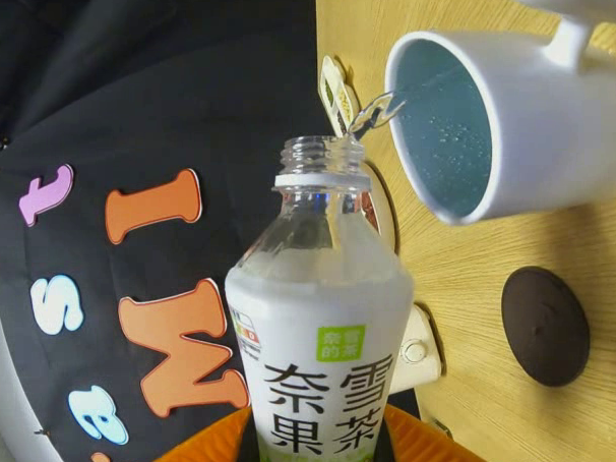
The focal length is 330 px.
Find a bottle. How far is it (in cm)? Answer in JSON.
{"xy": [319, 281], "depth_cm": 8.6}
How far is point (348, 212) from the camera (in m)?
0.099
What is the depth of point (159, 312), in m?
0.686
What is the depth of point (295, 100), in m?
0.750
